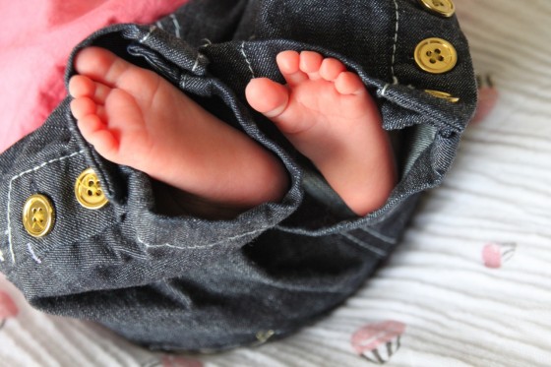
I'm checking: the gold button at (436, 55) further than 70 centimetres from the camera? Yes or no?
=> no
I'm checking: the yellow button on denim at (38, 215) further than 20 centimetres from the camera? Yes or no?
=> yes
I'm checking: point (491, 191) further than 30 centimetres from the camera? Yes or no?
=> yes
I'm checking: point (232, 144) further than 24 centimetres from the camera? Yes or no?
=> yes
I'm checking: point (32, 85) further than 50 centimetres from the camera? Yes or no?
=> no
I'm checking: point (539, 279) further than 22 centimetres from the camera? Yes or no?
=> yes
